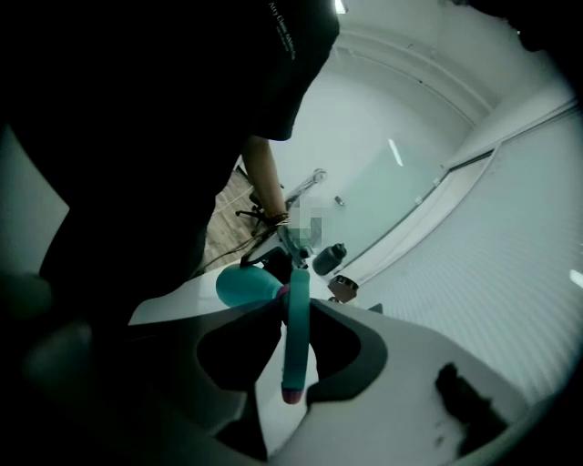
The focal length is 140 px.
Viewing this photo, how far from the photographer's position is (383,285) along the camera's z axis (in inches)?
27.81

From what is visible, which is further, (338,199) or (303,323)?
(338,199)

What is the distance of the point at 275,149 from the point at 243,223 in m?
1.33

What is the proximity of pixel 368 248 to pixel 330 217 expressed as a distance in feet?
2.17

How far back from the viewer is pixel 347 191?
1693 millimetres

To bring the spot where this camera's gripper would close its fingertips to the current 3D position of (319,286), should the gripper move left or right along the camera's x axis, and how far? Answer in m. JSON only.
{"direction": "right", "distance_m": 0.154}

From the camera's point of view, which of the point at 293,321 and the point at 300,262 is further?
the point at 300,262

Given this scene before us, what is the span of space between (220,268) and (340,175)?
5.754 ft

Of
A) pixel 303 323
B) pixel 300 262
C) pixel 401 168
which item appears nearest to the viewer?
pixel 303 323

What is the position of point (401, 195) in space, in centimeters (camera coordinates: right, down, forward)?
(128.0, -43.4, 136.2)

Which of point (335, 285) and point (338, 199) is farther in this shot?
point (338, 199)

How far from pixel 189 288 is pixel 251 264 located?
304mm

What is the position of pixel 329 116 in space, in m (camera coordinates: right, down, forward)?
(0.494, -1.619, 1.549)

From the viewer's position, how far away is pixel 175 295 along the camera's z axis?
1.010 ft

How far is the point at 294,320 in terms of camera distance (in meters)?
0.09

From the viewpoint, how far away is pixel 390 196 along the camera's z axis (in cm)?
143.2

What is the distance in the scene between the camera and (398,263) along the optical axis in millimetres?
753

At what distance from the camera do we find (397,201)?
139.8 centimetres

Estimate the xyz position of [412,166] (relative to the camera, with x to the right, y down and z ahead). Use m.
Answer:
(1.383, -0.767, 1.215)

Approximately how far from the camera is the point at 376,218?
1.57 m

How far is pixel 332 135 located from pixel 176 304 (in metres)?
2.19

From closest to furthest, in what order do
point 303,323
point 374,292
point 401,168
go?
point 303,323, point 374,292, point 401,168

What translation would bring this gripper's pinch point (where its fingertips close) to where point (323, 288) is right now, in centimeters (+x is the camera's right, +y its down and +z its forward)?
(18.4, 28.3, 66.1)

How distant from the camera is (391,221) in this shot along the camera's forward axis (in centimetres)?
147.9

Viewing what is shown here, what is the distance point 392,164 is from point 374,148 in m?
0.28

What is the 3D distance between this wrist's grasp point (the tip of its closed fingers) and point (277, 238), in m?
0.16

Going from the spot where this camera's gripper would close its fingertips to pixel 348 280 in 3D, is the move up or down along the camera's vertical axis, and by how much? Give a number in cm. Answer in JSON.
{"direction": "down", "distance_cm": 25.3}
